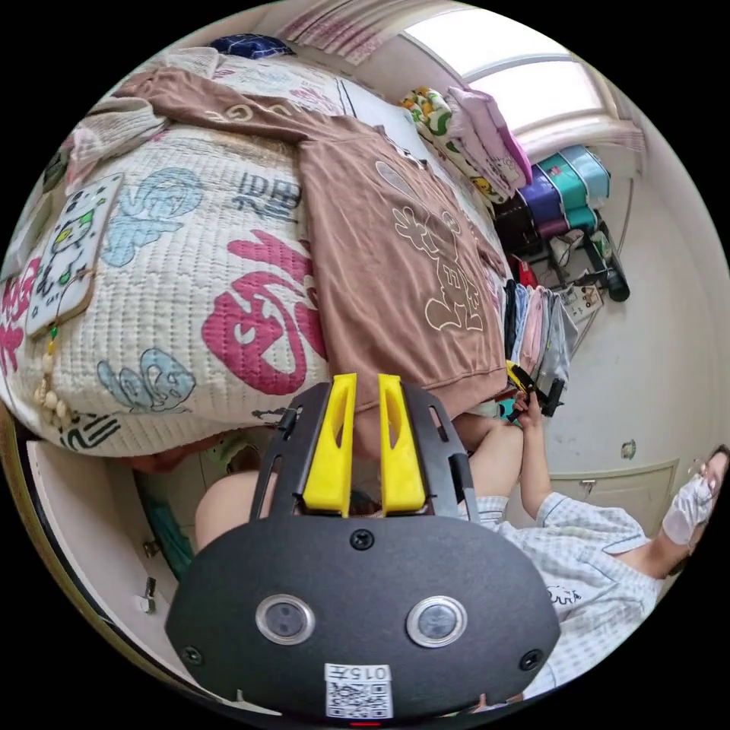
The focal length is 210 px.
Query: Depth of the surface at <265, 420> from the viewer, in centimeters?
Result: about 27.5 centimeters
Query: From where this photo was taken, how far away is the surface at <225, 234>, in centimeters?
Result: about 19.2 centimeters
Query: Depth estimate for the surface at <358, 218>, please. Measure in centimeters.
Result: about 33.3 centimeters
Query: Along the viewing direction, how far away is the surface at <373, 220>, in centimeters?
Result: about 35.4 centimeters
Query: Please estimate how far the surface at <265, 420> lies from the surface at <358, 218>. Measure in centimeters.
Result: about 37.6 centimeters
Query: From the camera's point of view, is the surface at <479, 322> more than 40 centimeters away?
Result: yes
